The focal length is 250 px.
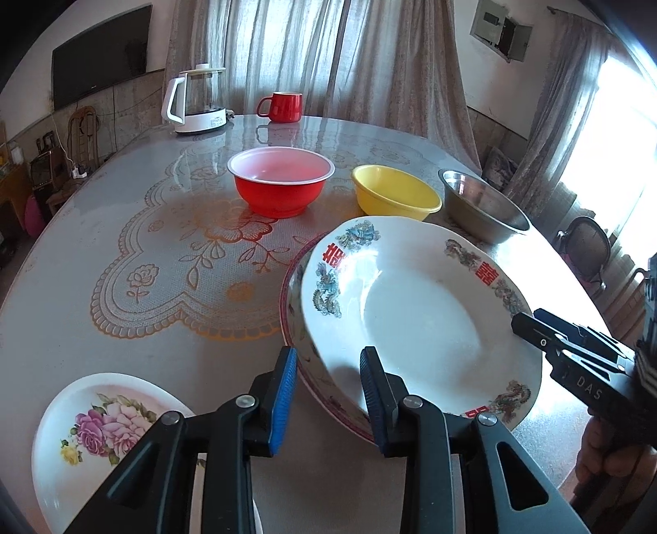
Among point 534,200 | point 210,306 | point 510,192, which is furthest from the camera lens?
point 510,192

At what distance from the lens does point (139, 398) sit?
100mm

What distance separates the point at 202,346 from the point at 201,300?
0.131 ft

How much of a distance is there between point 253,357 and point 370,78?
6.101 ft

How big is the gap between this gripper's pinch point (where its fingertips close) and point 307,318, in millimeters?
20

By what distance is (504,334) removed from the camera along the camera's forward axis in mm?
168

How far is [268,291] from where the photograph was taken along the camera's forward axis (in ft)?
0.635

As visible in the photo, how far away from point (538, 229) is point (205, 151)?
2.578 m

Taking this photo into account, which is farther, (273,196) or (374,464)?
(273,196)

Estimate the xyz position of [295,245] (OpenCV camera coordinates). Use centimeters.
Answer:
(-2.9, -3.9, 23.4)

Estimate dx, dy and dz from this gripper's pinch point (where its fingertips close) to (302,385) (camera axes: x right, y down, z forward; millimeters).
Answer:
(-15, 27, 18)

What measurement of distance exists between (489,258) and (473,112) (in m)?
2.584

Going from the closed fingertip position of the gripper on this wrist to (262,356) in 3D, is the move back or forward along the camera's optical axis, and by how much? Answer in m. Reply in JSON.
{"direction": "forward", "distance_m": 0.026}

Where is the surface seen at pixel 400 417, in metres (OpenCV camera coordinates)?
(0.024, 0.041, 0.069)

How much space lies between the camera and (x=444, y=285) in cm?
21.1

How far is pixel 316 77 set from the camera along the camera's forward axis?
4.200ft

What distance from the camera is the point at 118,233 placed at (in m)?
0.208

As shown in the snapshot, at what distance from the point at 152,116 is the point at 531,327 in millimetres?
2162

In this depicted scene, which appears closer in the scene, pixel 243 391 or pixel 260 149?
pixel 243 391

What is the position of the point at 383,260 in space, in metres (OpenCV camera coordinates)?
(0.047, -0.022, 0.203)

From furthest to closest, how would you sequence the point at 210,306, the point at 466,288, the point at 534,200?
the point at 534,200, the point at 466,288, the point at 210,306

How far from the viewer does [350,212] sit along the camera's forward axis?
29.1 cm

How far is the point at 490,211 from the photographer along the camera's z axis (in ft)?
1.129

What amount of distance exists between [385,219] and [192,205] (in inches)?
8.60

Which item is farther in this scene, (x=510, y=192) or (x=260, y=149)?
(x=510, y=192)

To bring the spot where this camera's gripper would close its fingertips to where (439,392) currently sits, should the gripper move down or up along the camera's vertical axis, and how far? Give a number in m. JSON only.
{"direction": "down", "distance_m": 0.035}

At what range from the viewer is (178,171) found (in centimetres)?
31.6
